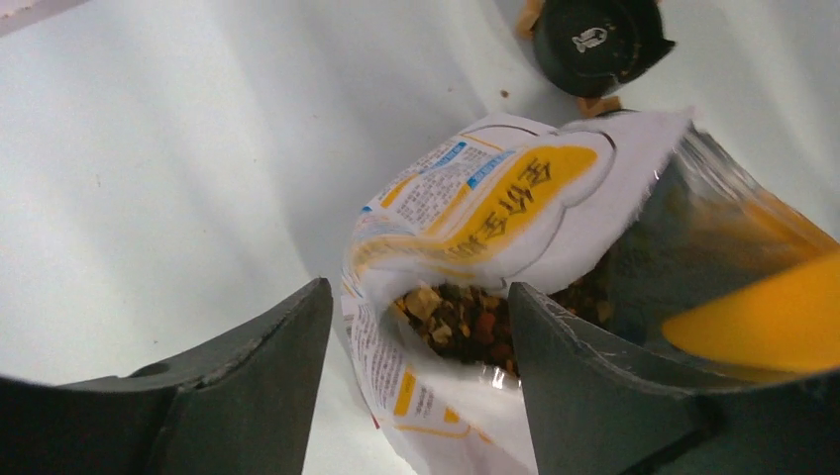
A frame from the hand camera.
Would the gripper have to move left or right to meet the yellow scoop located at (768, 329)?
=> right
